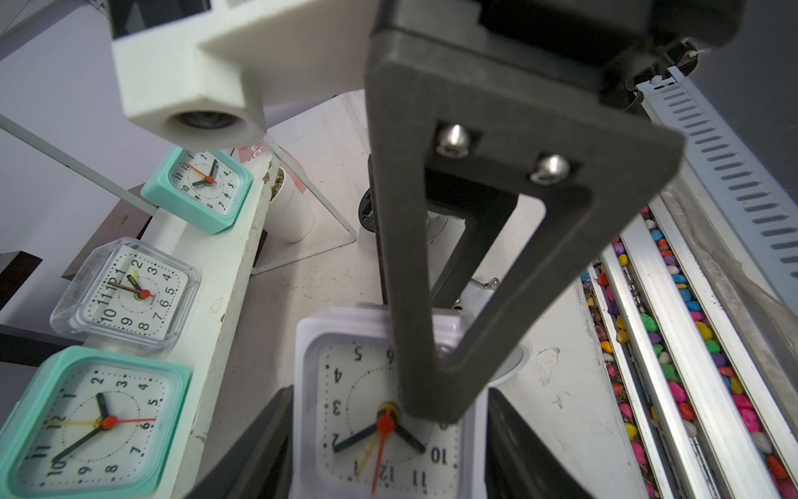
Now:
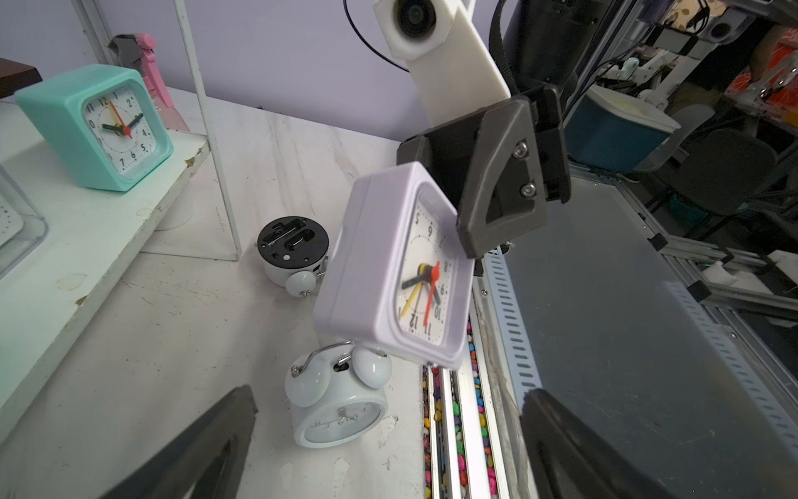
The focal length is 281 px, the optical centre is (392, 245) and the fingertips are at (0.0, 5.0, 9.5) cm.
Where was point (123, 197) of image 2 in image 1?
[233, 230]
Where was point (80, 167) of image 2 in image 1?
[200, 222]
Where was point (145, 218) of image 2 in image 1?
[246, 240]
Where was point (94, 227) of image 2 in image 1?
[222, 261]
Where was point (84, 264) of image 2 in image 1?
[220, 290]
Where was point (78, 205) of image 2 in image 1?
[212, 249]
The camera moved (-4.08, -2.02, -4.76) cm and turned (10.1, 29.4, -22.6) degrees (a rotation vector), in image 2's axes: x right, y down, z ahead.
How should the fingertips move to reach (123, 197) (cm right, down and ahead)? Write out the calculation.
Same point in image 1: (233, 230)
Lens distortion: small
With the camera's turn undone = (233, 230) rotated by (-10.1, -29.4, 22.6) degrees = (-34, 148)
Parallax in x = -34 - 123 = -157 px
Pixels from centre = -34 - 392 = -426 px
Depth = (focal length * move right - pixels from centre * move ahead) / parallax = (281 * (-4.08) - (-426) * (-4.76)) / (-157) = (-1146.48 - 2027.76) / (-157) = -3174.24 / (-157) = 20.2 cm
Right of the camera ≈ -19.4 cm
Down from the camera ≈ -3.3 cm
From the fingertips = (right, down, depth) - fingertips = (-19.4, -3.3, 20.2) - (0.0, 5.0, 9.5) = (-19.4, -8.3, 10.7) cm
Between the fingers? no
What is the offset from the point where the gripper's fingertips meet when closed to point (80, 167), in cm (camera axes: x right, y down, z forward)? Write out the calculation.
Same point in image 1: (200, 222)
Lens distortion: small
With the camera's turn undone = (200, 222) rotated by (-10.1, -29.4, 22.6) degrees = (-108, 105)
Parallax in x = -108 - 80 = -188 px
Pixels from centre = -108 - 392 = -500 px
Depth = (focal length * move right - pixels from centre * move ahead) / parallax = (281 * (-4.08) - (-500) * (-4.76)) / (-188) = (-1146.48 - 2380) / (-188) = -3526.48 / (-188) = 18.8 cm
Right of the camera ≈ -21.0 cm
Down from the camera ≈ -4.9 cm
From the fingertips = (right, down, depth) - fingertips = (-21.0, -4.9, 18.8) - (0.0, 5.0, 9.5) = (-21.0, -9.9, 9.3) cm
Between the fingers? no
